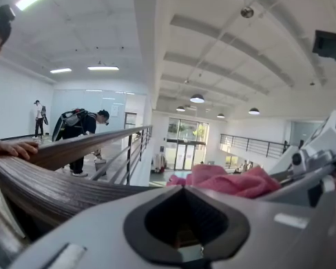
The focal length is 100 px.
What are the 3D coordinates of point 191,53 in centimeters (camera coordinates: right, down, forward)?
(75.7, -282.2, 297.4)

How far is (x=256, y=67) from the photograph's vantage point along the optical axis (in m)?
2.644

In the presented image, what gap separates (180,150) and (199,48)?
6728 mm

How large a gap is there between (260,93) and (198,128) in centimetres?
491.4

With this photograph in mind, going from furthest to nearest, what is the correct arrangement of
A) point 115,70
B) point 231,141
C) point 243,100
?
point 231,141 → point 243,100 → point 115,70

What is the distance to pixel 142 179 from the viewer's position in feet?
5.878

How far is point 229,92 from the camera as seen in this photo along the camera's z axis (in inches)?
195.75

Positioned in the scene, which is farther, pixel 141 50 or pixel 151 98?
pixel 151 98

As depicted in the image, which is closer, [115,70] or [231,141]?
[115,70]

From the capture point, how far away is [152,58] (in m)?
1.417

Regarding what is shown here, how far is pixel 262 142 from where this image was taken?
4303 millimetres

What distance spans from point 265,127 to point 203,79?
13.943 ft

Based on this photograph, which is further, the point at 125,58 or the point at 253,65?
the point at 125,58

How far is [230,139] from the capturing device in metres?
6.557

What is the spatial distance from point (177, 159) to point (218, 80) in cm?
621.1

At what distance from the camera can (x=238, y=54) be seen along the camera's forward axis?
93.23 inches

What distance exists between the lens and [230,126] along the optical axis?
674.3cm

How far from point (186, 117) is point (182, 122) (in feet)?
1.534

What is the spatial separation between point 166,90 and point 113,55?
379.4cm

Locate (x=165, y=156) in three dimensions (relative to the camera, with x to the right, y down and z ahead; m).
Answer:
(-0.200, 1.718, 7.845)

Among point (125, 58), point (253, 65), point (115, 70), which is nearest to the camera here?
point (253, 65)

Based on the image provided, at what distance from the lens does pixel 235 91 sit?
4.771 metres

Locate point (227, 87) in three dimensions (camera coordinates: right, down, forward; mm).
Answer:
(3123, -2507, 4672)
